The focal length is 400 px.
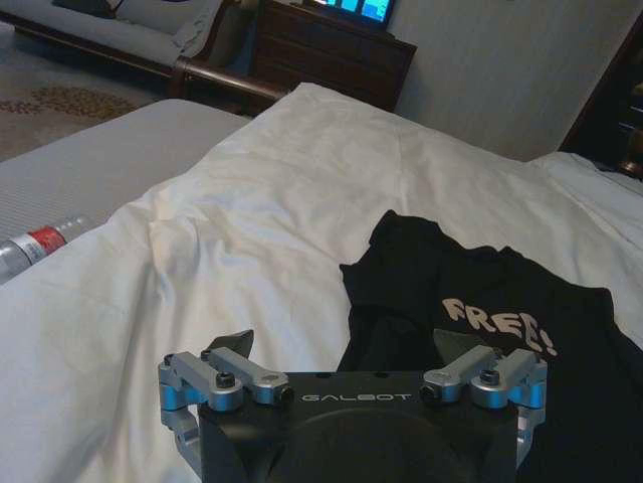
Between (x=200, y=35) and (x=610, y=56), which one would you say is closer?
(x=200, y=35)

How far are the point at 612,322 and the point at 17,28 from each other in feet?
14.778

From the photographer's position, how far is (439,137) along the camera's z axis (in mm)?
1501

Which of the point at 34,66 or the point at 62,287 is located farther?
the point at 34,66

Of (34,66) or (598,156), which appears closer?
(34,66)

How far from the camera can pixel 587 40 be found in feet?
10.097

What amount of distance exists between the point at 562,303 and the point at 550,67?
3.317 meters

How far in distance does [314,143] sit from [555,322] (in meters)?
0.662

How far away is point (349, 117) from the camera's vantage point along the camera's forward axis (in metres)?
1.327

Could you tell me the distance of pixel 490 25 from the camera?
309.2 centimetres

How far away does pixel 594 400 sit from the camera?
1.462ft

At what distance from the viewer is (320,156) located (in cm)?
91.1

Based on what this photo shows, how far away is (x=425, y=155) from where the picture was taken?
46.60 inches

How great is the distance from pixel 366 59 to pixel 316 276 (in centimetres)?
277.3

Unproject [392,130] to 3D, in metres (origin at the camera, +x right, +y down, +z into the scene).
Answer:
(0.233, -0.395, 1.338)

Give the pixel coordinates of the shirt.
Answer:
(483, 331)

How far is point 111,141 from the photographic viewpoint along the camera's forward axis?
1093mm

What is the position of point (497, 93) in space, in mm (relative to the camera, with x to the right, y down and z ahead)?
(1471, -1298, 3317)
